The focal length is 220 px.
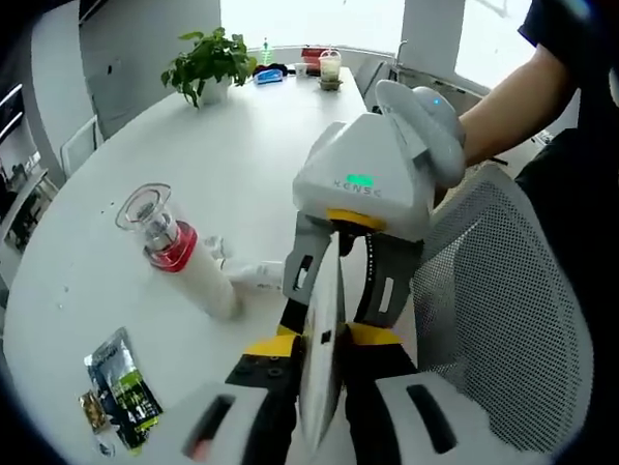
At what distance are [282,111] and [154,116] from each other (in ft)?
2.238

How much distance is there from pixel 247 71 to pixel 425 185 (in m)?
0.897

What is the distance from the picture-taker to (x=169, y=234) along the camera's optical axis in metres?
0.124

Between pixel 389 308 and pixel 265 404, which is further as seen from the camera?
pixel 389 308

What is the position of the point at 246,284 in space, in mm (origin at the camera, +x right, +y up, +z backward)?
(-69, -57, -230)

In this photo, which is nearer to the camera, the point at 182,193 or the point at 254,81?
the point at 182,193

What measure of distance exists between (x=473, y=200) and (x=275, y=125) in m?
0.501

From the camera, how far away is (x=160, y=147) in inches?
19.44

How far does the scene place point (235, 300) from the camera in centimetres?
22.7

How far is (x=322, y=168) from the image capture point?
0.280 feet

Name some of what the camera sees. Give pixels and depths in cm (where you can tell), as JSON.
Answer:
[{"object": "white bottle", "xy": [188, 269], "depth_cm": 13.9}, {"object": "small tube", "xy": [254, 275], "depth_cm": 23.1}, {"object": "potted plant", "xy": [209, 67], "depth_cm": 55.8}, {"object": "green sachet", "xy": [128, 391]}, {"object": "white table", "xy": [255, 145], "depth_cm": 46.4}]

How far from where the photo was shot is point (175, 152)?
1.524ft

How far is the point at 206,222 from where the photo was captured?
1.038 feet

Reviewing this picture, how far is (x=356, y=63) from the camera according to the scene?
1.647m

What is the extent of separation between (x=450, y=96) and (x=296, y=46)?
1611 millimetres

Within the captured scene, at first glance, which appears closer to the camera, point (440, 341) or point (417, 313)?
point (440, 341)

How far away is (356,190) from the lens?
0.080m

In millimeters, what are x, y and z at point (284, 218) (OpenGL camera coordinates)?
(-38, 21, -323)
